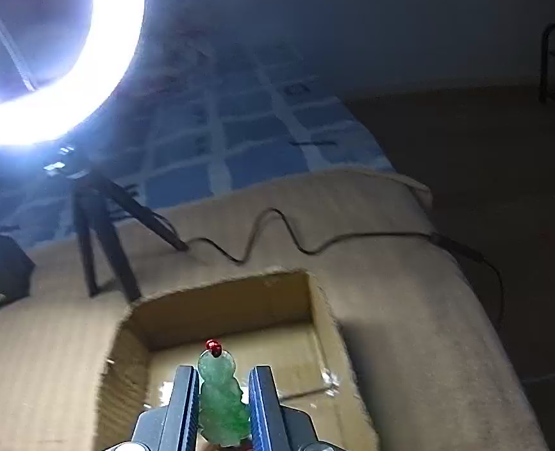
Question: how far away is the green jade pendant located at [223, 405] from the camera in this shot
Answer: 11.4cm

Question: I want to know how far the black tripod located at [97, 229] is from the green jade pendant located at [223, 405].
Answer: 28.7cm

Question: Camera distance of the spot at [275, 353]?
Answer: 32.7cm

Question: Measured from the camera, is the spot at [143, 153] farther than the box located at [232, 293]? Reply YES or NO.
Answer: YES

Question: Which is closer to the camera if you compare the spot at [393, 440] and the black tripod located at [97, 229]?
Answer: The spot at [393, 440]

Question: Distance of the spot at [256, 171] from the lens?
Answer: 61.9cm

